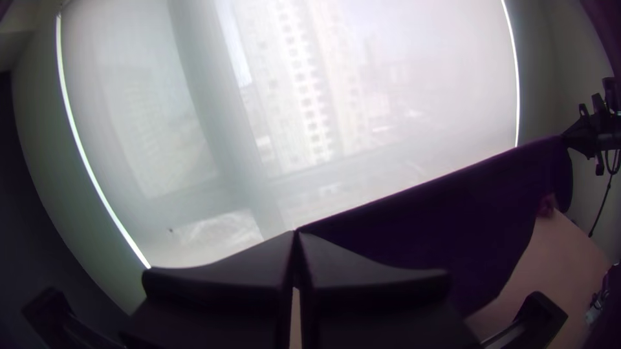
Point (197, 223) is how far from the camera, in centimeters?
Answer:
70.6 centimeters
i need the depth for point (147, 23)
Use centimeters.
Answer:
40.2 centimeters
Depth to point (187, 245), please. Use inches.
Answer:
29.2 inches
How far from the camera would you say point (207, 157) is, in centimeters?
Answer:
61.3 centimeters
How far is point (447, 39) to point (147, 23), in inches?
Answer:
38.0 inches
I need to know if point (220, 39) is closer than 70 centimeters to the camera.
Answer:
Yes
